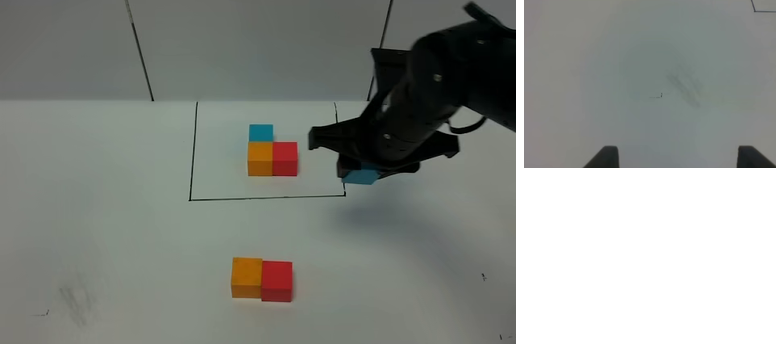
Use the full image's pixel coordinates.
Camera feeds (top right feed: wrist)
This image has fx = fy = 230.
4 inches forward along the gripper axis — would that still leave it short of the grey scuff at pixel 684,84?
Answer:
Yes.
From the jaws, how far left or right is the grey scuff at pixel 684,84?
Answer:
Right 0.9 inches.
